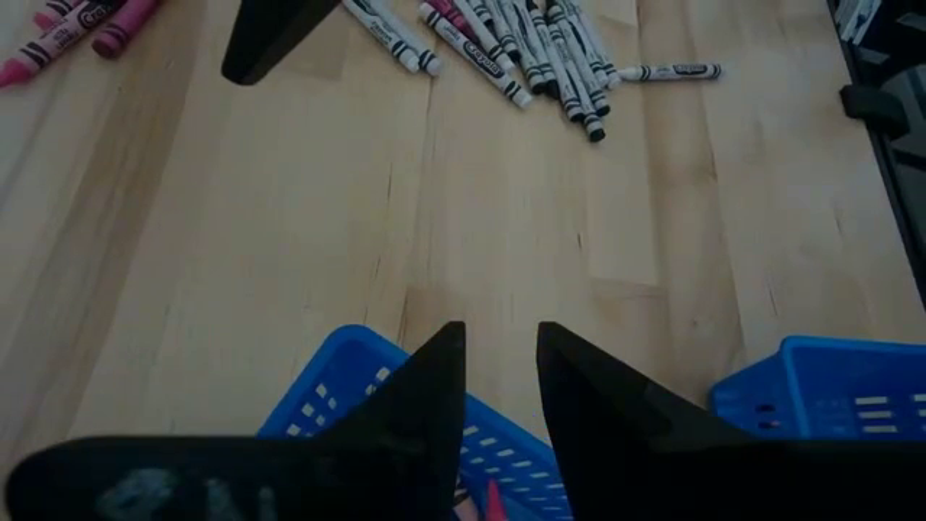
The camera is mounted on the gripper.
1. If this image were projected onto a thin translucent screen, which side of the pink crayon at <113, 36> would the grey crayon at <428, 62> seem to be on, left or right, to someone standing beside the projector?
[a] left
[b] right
[b] right
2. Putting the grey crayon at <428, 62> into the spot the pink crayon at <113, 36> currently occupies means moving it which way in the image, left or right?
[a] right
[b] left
[b] left
